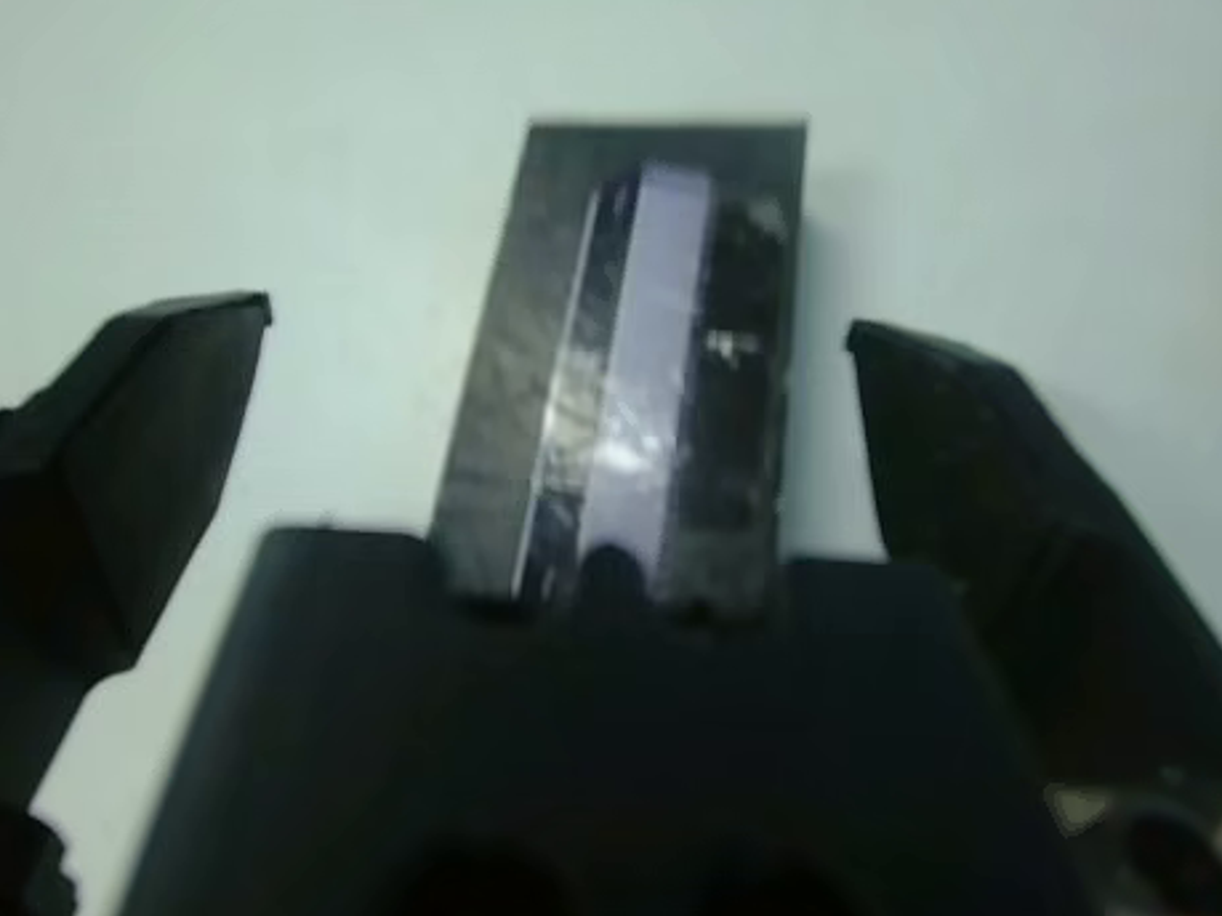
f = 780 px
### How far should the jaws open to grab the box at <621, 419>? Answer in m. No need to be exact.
about 0.05 meters

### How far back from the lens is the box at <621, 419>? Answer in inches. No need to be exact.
about 5 inches

